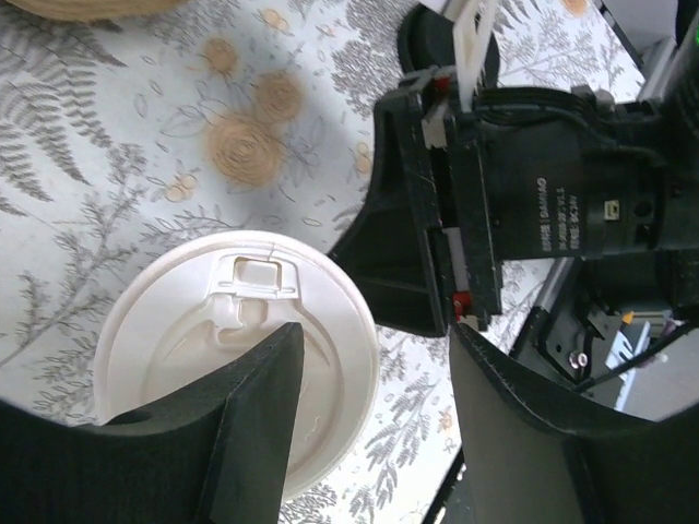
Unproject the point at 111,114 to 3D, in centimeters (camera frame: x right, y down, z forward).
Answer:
(-12.2, -7.7, 25.2)

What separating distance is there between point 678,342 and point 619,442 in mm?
503

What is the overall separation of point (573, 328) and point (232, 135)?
0.977 feet

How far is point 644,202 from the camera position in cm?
15.1

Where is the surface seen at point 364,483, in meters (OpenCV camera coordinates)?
(0.009, 0.136, 0.287)

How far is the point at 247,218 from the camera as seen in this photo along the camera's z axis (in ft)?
0.91

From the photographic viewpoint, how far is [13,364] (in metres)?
0.22

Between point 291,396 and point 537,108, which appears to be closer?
point 291,396

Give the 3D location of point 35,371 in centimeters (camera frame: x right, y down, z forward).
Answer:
(-14.4, 5.1, 22.5)

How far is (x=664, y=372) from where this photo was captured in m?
0.43

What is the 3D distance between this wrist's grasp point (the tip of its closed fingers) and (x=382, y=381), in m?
0.16

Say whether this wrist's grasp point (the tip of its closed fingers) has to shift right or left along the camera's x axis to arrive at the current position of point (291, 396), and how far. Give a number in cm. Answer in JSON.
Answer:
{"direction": "left", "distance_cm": 2.6}

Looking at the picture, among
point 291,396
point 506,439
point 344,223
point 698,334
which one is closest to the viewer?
point 506,439

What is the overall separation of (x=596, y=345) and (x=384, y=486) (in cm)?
22.0

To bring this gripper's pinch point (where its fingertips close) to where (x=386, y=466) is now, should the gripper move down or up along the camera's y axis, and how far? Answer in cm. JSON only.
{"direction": "down", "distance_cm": 10.9}

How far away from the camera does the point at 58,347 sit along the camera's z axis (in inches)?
9.05

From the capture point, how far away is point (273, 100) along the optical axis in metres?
0.29

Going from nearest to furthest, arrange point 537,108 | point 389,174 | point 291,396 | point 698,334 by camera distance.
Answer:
point 291,396, point 537,108, point 389,174, point 698,334

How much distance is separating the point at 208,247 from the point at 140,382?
4.4 cm

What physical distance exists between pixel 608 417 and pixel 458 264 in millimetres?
113

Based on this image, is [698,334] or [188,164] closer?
[188,164]

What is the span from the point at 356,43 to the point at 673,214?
0.796 ft

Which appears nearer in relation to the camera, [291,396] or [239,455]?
[239,455]

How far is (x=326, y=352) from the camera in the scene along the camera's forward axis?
6.29 inches

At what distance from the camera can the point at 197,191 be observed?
0.871 ft

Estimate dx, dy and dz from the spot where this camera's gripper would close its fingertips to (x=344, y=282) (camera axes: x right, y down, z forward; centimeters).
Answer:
(-1.1, -1.3, 1.2)

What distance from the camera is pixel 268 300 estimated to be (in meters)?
0.15
